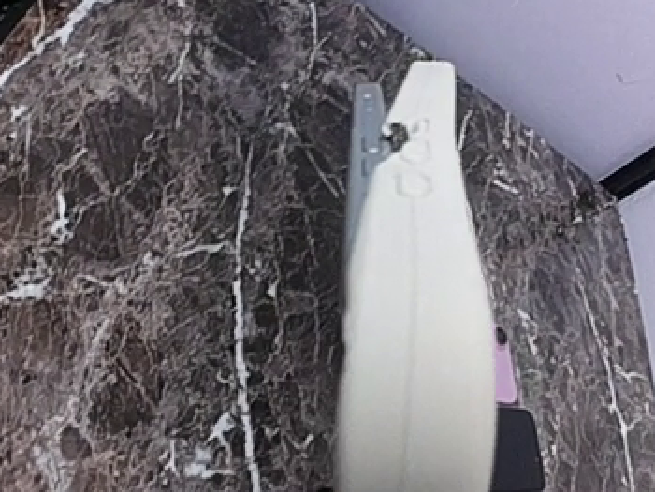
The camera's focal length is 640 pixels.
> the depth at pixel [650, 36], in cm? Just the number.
66.5
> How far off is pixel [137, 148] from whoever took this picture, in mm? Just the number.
380
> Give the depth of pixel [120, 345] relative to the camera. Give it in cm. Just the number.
31.9
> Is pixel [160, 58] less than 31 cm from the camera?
no
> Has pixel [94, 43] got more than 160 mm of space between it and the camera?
yes
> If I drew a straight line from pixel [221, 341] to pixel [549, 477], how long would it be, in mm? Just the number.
291
